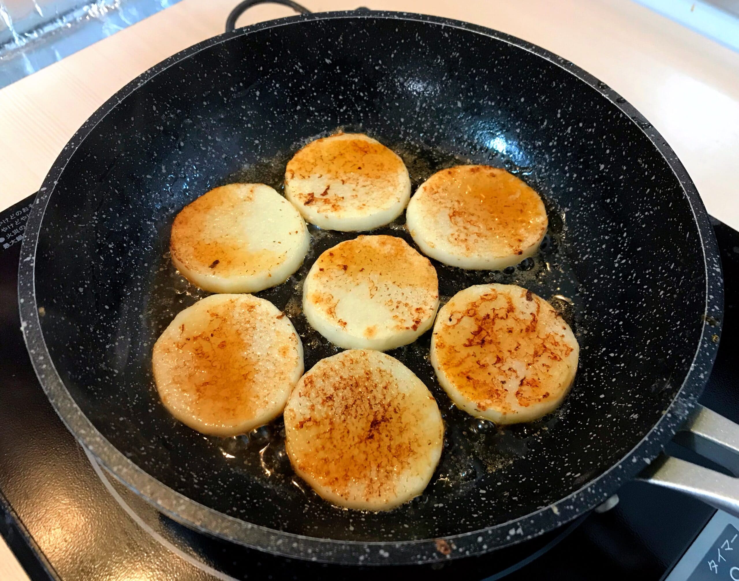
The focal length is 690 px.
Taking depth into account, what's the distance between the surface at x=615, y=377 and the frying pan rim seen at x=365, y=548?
14.3cm.
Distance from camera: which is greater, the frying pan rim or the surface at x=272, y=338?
The surface at x=272, y=338.
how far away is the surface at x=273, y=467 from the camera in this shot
27.9cm.
